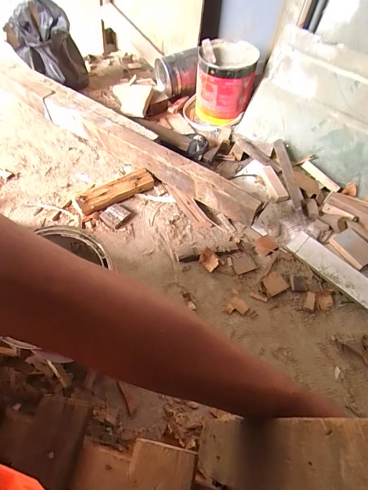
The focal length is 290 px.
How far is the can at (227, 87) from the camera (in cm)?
78.4
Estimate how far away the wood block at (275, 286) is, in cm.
54.3
